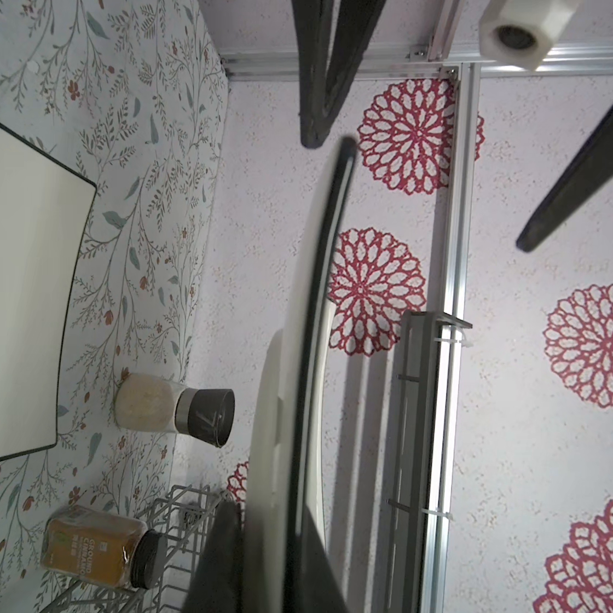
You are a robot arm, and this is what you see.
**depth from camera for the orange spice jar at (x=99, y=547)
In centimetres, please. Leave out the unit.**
32.6

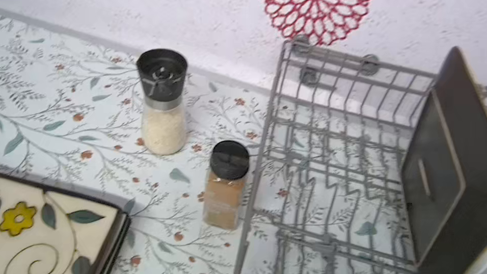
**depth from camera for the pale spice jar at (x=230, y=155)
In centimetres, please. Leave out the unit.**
36.5

